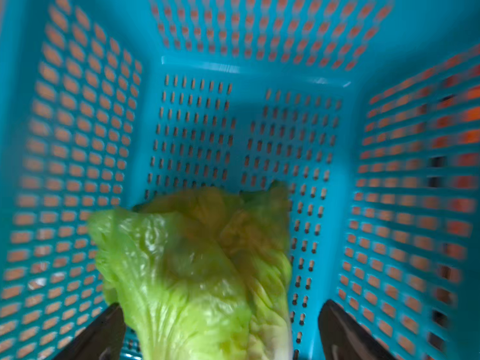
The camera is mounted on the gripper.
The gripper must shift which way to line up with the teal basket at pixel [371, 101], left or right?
right
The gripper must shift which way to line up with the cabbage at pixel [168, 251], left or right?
left
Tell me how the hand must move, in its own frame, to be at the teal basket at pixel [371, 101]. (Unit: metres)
0.121 metres right, 0.068 metres up, 0.130 metres forward
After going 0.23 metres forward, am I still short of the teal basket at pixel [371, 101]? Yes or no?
no
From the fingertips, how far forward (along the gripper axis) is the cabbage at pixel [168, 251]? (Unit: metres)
about 0.040 metres
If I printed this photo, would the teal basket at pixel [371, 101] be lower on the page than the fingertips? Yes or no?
no
